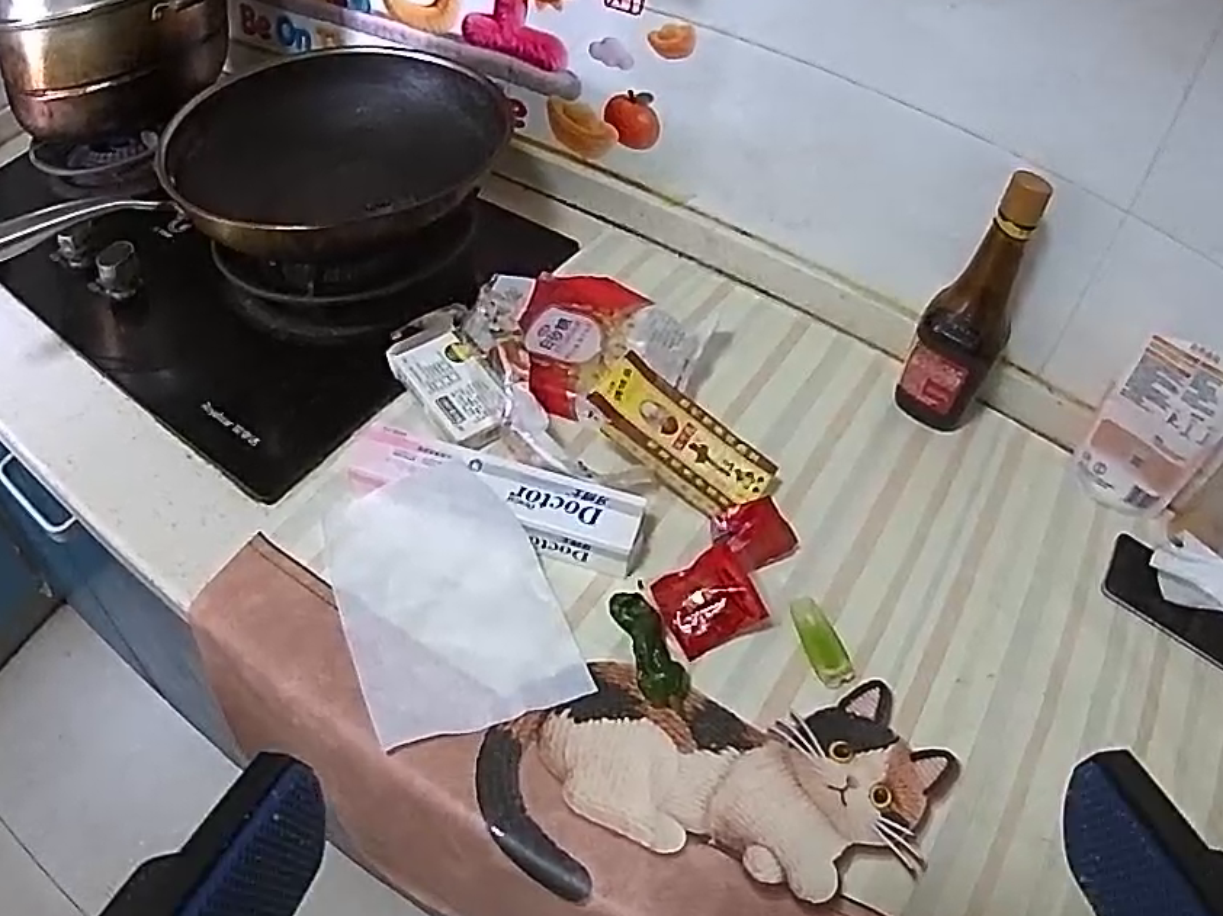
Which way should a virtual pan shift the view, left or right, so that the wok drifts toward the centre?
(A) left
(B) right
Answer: A
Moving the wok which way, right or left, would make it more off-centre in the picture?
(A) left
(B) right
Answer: A
